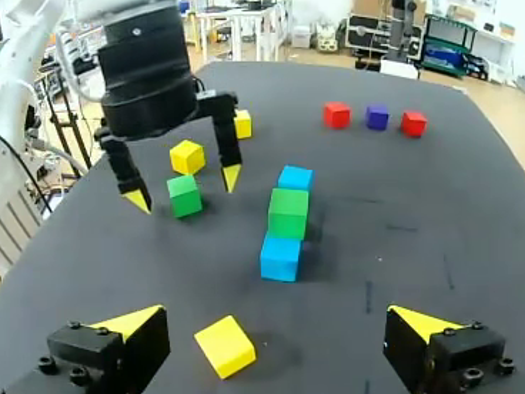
Which direction would be a mistaken instruction for sliding from the blue cube at (280, 257) over to the purple cube at (378, 116) in this image, left or right?
left
To line the purple cube at (378, 116) up horizontally with the blue cube at (280, 257) in the image, which way should it not slide, right or left?
right
In a depth visualization where nearer surfaces are drawn brighter, which would appear darker, the purple cube at (378, 116) or the blue cube at (280, 257)?
the purple cube
